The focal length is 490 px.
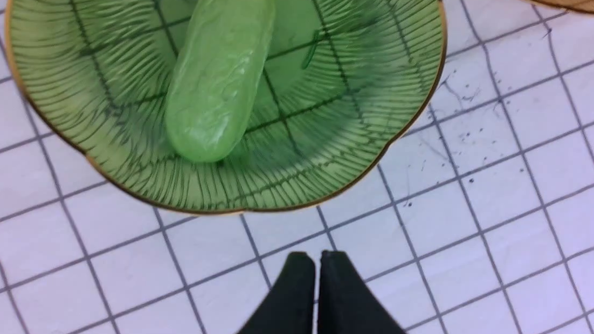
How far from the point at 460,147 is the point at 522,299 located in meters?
0.111

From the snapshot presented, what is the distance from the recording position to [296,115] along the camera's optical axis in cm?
31.4

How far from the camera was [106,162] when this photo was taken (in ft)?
0.876

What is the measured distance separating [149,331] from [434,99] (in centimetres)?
23.6

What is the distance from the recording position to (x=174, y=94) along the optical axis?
26.1 centimetres

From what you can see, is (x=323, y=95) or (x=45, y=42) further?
(x=323, y=95)

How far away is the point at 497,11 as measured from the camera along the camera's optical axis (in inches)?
13.22

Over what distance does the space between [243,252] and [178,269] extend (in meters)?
0.041

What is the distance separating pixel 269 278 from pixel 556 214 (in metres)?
0.202

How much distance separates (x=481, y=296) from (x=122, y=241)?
236 mm

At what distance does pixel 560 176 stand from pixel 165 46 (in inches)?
10.97

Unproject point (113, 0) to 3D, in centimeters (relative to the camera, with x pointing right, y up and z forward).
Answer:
(-11.0, 10.0, 29.6)

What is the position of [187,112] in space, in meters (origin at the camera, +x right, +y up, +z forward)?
(-0.058, 0.029, 0.259)

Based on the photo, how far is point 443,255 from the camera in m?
0.324

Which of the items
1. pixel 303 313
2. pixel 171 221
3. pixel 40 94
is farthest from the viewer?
pixel 171 221

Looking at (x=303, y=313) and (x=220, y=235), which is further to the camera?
(x=220, y=235)

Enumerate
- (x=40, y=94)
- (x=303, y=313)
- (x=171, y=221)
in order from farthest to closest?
(x=171, y=221) → (x=40, y=94) → (x=303, y=313)

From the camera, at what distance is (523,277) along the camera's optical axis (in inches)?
12.97

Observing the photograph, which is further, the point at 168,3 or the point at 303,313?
the point at 168,3

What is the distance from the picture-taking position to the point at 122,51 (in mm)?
297

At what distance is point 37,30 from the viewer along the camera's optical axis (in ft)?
0.882

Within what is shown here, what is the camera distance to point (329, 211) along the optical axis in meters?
0.317

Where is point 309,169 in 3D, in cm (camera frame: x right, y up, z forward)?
(0.8, -0.2, 30.1)
